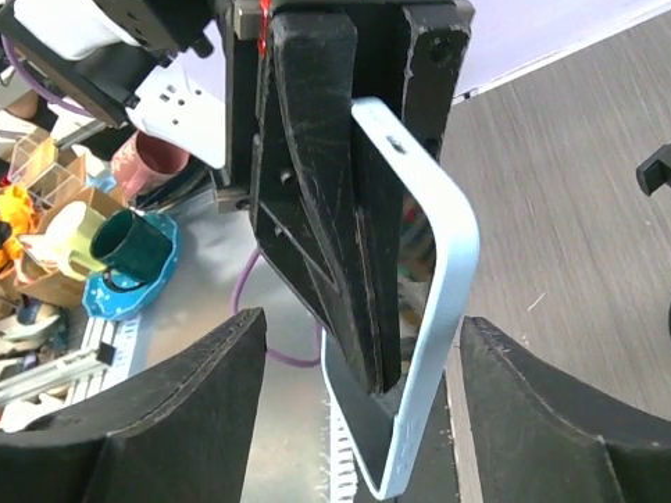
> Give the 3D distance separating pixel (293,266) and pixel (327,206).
52 mm.
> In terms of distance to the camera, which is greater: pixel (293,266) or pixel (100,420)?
Pixel (293,266).
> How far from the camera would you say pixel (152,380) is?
94 mm.
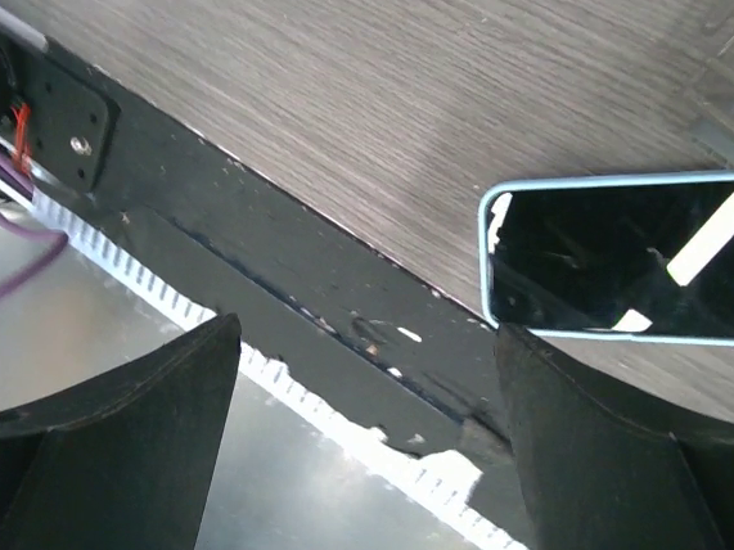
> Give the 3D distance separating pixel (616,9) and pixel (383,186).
130 mm.
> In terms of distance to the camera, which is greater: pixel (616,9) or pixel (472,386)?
Pixel (472,386).
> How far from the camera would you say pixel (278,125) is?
279 mm.
